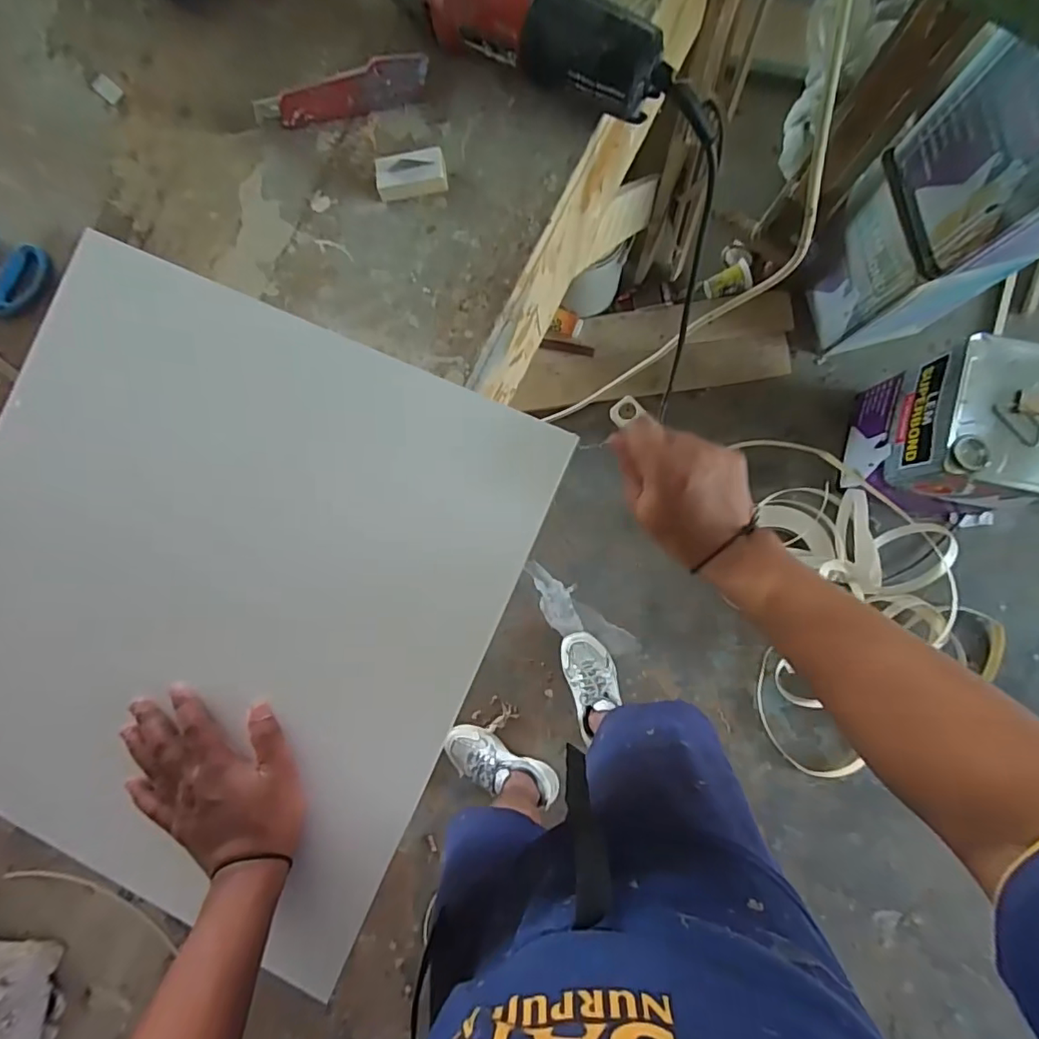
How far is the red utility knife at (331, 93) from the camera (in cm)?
45.0
